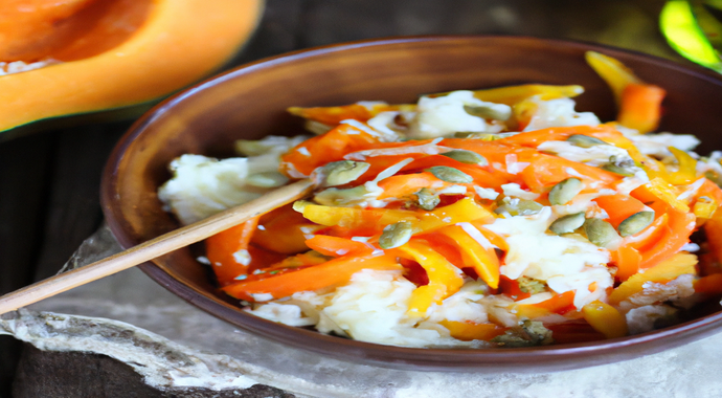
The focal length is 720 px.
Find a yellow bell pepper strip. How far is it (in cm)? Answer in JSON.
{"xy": [396, 215], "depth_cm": 20.5}
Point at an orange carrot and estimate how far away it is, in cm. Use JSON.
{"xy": [311, 277], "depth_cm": 20.4}
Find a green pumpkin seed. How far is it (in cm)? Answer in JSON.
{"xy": [489, 112], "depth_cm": 25.3}
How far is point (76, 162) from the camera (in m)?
0.305
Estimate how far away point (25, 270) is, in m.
0.274
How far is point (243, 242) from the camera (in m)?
0.215
